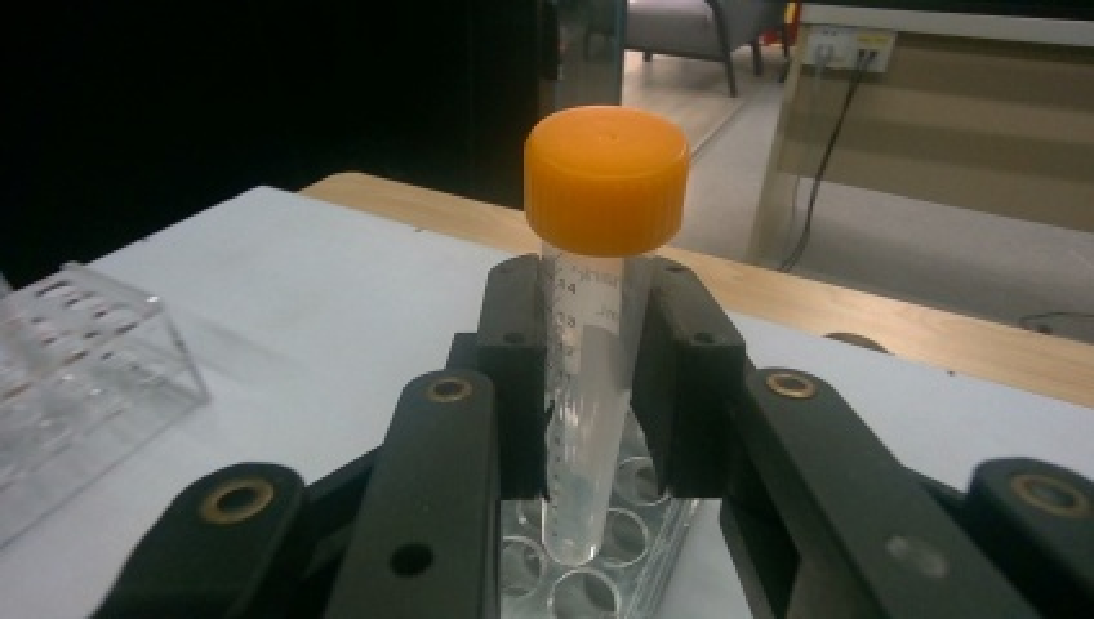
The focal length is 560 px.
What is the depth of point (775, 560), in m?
0.068
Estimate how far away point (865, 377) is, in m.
0.334
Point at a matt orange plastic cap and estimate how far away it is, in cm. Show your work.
Location: (605, 153)
Endpoints: (525, 180), (685, 180)
Span in pixels = 685 − 525 = 160 px
Real span ≈ 1.9 cm
Distance = focal length × real span ÷ span in pixels = 560 × 1.9 ÷ 160 = 6.7 cm
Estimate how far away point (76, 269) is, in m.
0.302
